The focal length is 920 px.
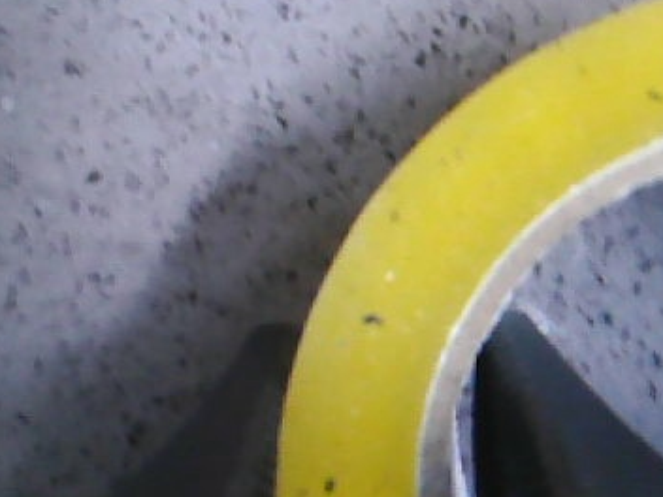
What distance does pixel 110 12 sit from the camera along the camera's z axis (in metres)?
0.158

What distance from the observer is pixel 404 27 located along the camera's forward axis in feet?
0.488

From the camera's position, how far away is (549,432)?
8.2 centimetres

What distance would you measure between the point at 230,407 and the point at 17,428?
0.275 feet

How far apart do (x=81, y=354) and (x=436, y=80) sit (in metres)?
0.074

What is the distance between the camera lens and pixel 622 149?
9.4 centimetres

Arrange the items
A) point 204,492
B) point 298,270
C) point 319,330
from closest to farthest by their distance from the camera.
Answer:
1. point 204,492
2. point 319,330
3. point 298,270

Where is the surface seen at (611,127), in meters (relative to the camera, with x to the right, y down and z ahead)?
(0.029, -0.013, 0.094)

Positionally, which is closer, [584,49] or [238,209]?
[584,49]

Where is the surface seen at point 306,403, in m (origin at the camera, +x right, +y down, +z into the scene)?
(-0.002, 0.015, 0.096)

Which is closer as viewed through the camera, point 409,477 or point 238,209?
point 409,477

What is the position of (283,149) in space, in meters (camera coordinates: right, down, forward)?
(-0.008, -0.016, 0.153)

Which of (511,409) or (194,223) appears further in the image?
(194,223)

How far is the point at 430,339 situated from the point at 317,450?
1.6 centimetres

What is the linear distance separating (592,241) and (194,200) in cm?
6.5

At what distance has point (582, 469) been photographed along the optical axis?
0.246ft

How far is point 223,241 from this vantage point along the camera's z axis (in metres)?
0.156

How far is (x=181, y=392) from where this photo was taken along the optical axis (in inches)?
6.17

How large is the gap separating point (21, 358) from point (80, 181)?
31 millimetres

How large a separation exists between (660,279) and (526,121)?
0.192 feet

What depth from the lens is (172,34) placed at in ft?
0.512

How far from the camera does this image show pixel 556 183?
0.309 feet

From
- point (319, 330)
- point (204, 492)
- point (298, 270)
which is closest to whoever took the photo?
point (204, 492)
